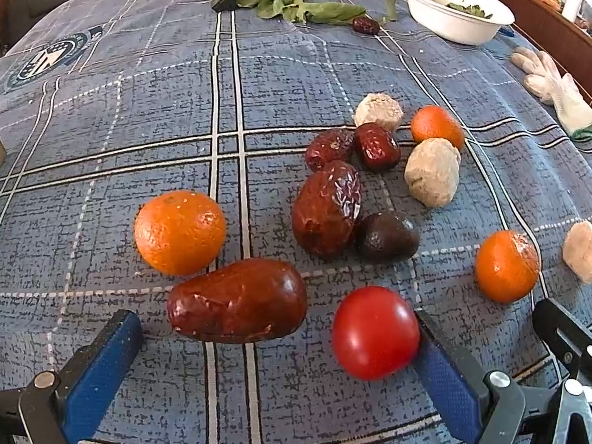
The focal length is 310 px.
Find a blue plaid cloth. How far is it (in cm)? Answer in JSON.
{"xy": [124, 127], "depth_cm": 17.3}
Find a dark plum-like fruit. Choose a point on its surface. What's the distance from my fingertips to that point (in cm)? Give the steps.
Where the fingertips would meet: pixel (272, 303), depth ≈ 13.1 cm
Dark plum-like fruit: pixel (387, 236), depth ≈ 11.2 cm
Ahead = object depth - fingertip depth = 11.2 - 13.1 = -1.9 cm
Right of the fingertips ≈ 4.4 cm
Down from the fingertips ≈ -3.0 cm
Straight-line distance = sqrt(ahead^2 + right^2 + down^2) = sqrt((-1.9)^2 + 4.4^2 + (-3.0)^2) = 5.7 cm
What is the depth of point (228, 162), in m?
0.15
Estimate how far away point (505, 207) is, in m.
0.14
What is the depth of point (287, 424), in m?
0.09
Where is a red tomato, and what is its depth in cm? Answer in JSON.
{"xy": [375, 333], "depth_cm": 8.8}
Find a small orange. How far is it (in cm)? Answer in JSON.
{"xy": [437, 126], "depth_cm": 14.1}
